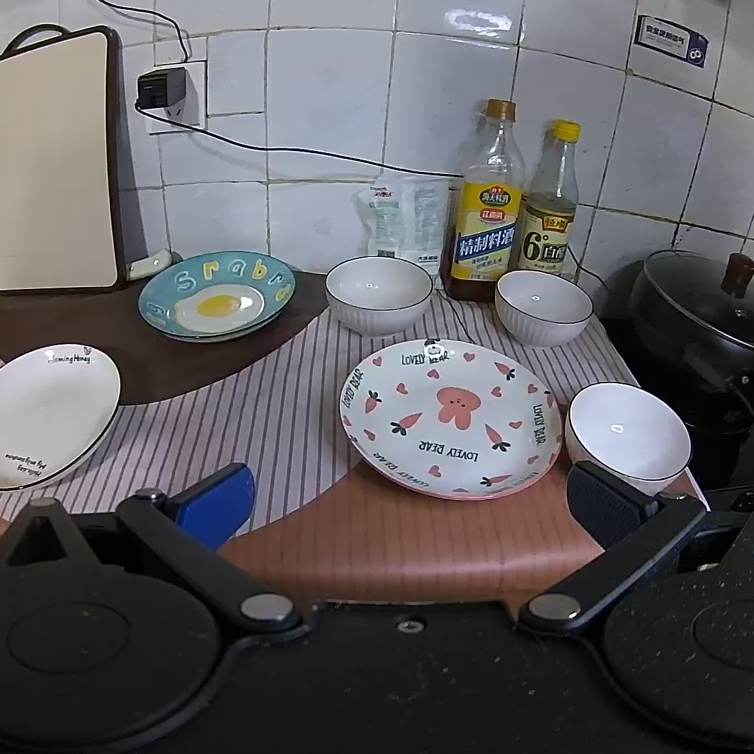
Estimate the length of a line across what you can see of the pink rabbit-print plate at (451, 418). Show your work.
Physical span ≈ 20.3 cm
Opposite edges: (341, 390), (560, 448)
Span in pixels = √((560 - 341)² + (448 - 390)²) = 227 px
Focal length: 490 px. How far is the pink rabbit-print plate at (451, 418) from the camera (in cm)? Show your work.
Distance from the camera = focal length · physical span / span in pixels = 490 · 20.3 / 227 = 43.8 cm
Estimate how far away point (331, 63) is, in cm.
51.4
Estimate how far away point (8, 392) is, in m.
0.394
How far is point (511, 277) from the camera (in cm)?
60.7
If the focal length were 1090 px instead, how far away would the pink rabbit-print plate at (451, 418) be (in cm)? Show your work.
Distance from the camera = focal length · physical span / span in pixels = 1090 · 20.3 / 227 = 97.5 cm
